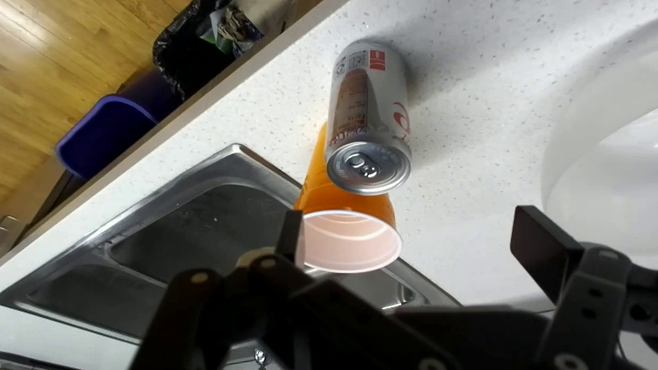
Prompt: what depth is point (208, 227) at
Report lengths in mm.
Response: Around 755 mm

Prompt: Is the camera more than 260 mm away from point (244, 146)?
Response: Yes

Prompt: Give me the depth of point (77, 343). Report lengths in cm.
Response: Around 112.4 cm

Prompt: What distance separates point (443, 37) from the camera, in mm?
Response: Around 289 mm

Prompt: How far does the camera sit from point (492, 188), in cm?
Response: Around 41.7 cm

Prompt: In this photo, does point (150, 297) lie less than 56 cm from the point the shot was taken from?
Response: No

